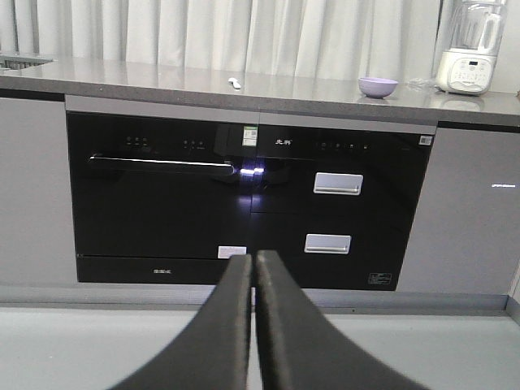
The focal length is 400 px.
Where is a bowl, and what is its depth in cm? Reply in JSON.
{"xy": [374, 87], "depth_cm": 133.6}
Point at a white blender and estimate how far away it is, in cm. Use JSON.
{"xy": [466, 67], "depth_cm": 160.6}
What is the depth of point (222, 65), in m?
1.789
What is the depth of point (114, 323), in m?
1.405
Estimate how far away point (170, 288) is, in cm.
146.8
